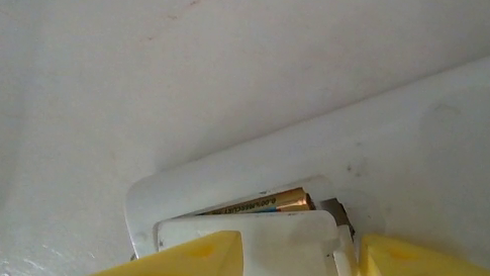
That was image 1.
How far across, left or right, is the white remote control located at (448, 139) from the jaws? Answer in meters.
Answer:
right by 0.031 meters
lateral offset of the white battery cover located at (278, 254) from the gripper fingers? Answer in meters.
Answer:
left by 0.005 meters
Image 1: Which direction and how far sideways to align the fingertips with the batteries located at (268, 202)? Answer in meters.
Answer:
left by 0.008 meters
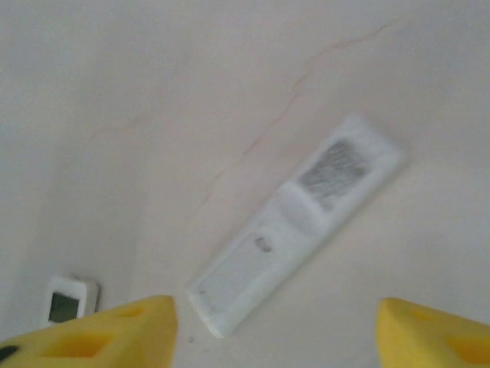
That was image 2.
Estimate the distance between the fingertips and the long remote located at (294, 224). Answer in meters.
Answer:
0.149 meters
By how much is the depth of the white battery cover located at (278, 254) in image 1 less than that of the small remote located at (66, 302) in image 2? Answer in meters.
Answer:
0.207 meters
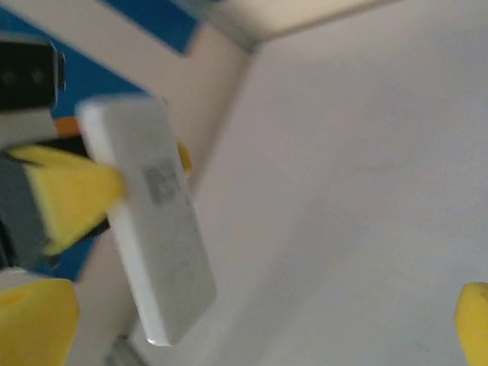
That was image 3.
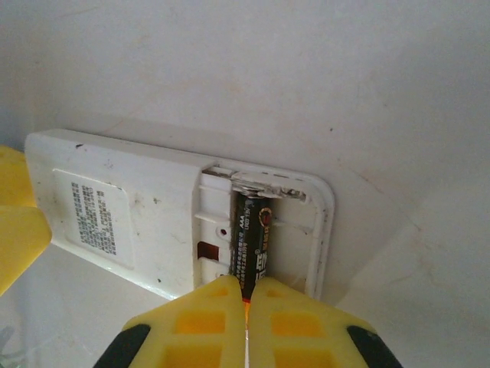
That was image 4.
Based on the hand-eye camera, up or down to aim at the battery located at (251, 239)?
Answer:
up
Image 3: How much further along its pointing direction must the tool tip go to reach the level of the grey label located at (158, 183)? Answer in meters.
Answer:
0.104 meters
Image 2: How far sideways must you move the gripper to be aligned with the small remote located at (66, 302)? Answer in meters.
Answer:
left by 0.189 meters
